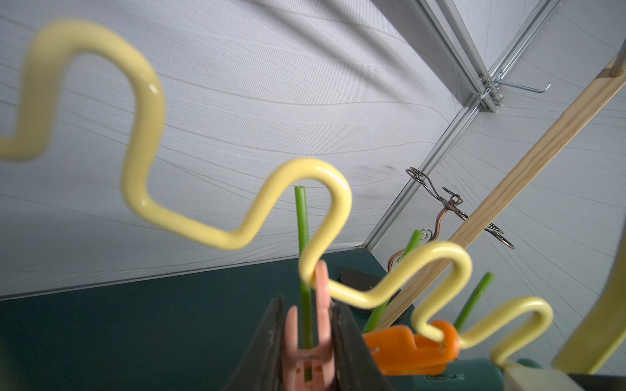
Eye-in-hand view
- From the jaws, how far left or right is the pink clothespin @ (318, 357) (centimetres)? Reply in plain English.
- To be in line with the pink clothespin @ (318, 357), the fingertips should slide 0.3 cm right.
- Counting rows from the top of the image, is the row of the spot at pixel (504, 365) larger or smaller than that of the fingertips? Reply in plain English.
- The row number is larger for the spot at pixel (504, 365).
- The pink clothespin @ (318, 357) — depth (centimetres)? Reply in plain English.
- The distance from the camera to the pink clothespin @ (318, 357) comes out to 7.2 cm.
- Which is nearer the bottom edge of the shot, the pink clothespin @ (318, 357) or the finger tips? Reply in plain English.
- The pink clothespin @ (318, 357) is nearer the bottom of the shot than the finger tips.
